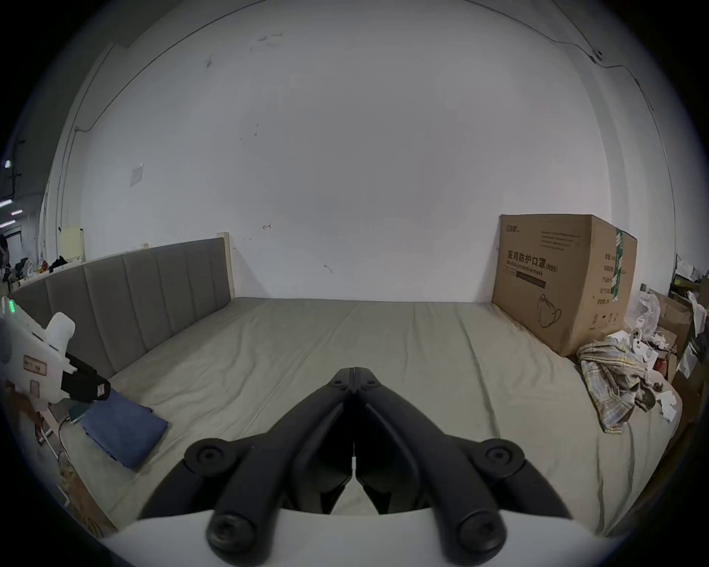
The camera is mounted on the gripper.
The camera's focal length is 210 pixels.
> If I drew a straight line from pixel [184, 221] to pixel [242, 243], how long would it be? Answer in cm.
Approx. 49.7 centimetres
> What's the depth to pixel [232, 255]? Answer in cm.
Approx. 106.4 centimetres
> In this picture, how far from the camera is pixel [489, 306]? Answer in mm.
Approx. 960 millimetres
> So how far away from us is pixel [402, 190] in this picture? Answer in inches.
Approx. 36.9 inches
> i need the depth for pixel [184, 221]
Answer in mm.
Approx. 1017 millimetres
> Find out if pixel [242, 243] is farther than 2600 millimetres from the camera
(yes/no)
No
